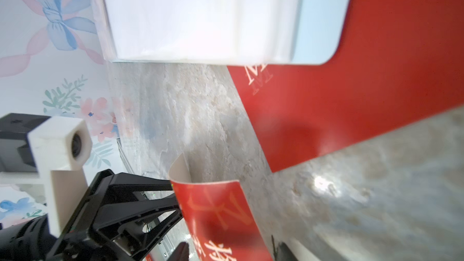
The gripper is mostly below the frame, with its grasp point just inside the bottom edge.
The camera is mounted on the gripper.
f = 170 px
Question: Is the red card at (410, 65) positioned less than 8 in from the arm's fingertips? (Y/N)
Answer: Y.

